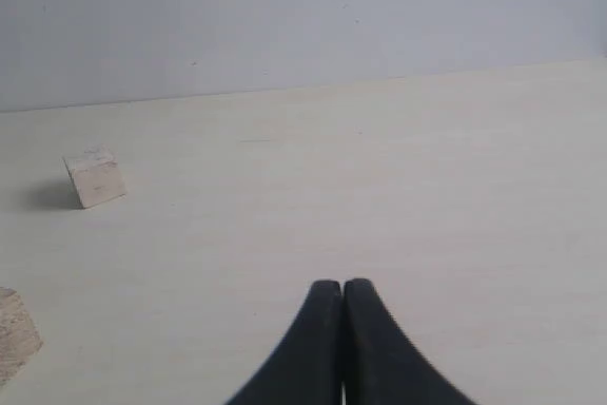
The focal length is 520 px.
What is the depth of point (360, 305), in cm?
10.1
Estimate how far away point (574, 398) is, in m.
0.299
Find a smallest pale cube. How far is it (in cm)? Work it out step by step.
Pixel: (95, 172)
Edge pixels: (86, 151), (105, 200)
Size in pixels = √((105 − 86)² + (200 − 151)²) = 53 px
Real size ≈ 4.9 cm
Depth = focal length × real size ÷ size in pixels = 520 × 4.9 ÷ 53 = 48.1 cm
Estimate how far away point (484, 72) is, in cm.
70.8
